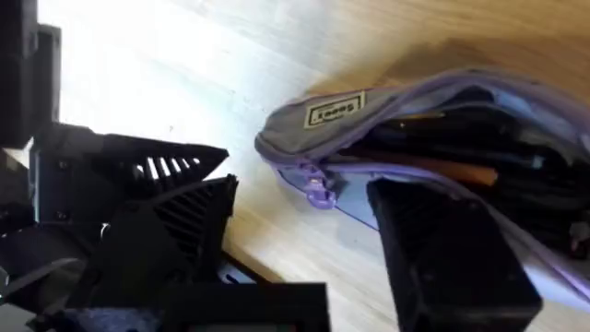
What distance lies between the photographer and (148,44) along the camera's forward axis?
0.32m

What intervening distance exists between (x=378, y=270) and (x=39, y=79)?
0.26 meters

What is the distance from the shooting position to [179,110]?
12.62 inches

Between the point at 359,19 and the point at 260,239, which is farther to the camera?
the point at 260,239

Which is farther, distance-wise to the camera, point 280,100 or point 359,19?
point 280,100

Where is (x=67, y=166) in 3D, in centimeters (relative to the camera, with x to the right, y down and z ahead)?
(-11.9, 0.3, 17.3)

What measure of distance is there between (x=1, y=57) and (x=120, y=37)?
213 millimetres

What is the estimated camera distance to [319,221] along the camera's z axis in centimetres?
28.7

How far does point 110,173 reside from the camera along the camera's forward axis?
18.7cm

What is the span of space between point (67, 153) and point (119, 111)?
0.20 meters

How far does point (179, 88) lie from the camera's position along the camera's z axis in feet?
1.03

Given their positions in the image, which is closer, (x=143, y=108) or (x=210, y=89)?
(x=210, y=89)

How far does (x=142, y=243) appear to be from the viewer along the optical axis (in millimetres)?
127

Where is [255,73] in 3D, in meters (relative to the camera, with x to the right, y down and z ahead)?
(-0.036, -0.073, 0.281)

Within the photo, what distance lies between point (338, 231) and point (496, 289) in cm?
18.1

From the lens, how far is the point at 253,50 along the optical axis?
0.28 metres

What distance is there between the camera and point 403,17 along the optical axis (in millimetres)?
228

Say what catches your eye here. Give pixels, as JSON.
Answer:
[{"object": "orange pen", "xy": [456, 172]}, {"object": "lilac bag", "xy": [336, 114]}]
